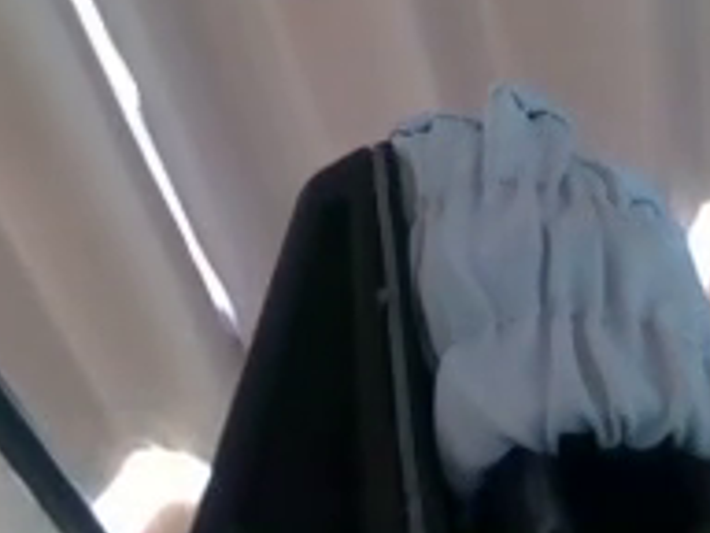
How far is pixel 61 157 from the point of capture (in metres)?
0.862

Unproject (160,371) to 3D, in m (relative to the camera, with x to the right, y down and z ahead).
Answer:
(-0.169, 0.091, 1.053)

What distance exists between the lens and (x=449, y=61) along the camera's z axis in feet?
3.060

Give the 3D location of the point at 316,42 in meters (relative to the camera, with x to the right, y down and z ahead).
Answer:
(-0.029, -0.167, 0.889)

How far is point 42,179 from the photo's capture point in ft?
2.895

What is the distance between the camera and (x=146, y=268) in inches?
37.64

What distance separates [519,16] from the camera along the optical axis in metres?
0.931

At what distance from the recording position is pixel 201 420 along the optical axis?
3.592 feet

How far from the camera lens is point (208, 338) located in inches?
40.54

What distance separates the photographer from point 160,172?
0.895 metres

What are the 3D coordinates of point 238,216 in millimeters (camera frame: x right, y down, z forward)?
(-93, -41, 965)

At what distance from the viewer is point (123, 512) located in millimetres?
1162
